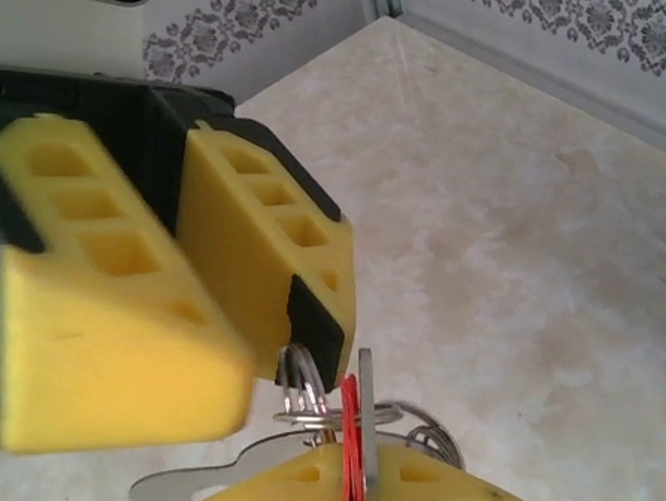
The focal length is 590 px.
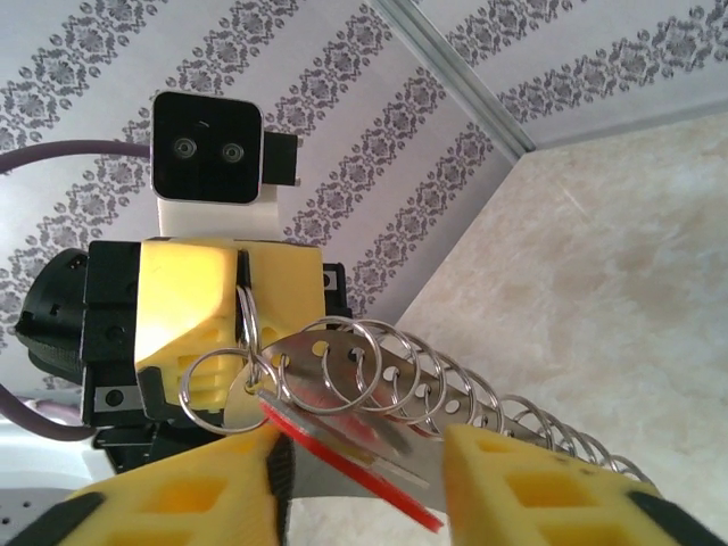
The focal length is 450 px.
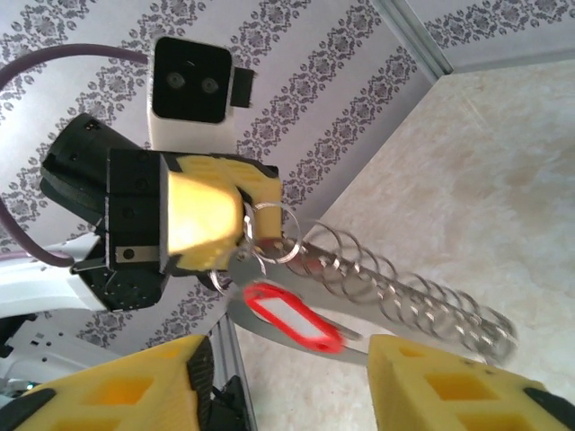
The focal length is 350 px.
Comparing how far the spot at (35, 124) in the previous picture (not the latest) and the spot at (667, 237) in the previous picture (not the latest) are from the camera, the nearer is the spot at (667, 237) in the previous picture (not the latest).
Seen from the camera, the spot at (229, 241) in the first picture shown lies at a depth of 127 millimetres.
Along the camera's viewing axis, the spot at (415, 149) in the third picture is 661 millimetres out.
